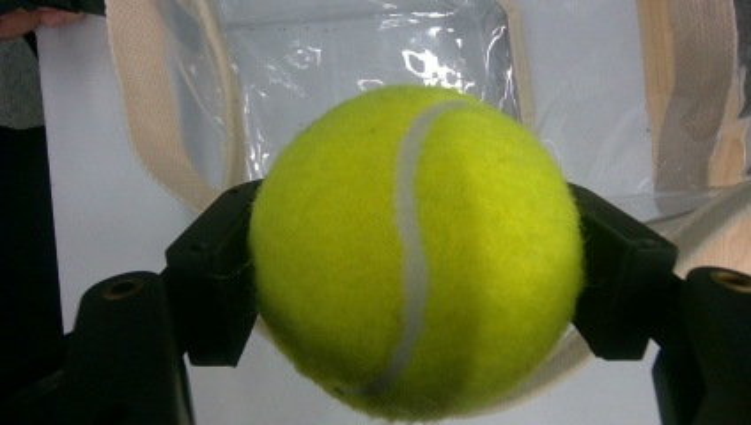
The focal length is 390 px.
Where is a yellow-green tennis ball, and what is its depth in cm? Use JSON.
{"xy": [415, 238], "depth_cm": 6.2}
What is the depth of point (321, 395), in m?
0.311
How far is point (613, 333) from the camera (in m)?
0.077
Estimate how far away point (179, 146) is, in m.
0.174
